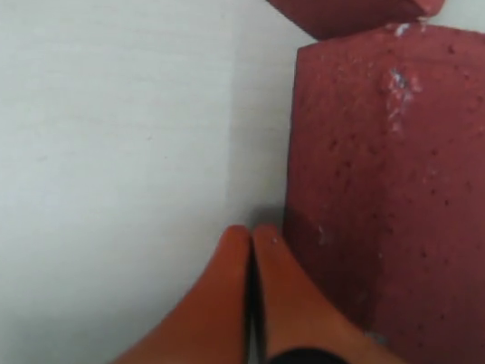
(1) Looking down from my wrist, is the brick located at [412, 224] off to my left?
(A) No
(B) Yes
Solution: (A) No
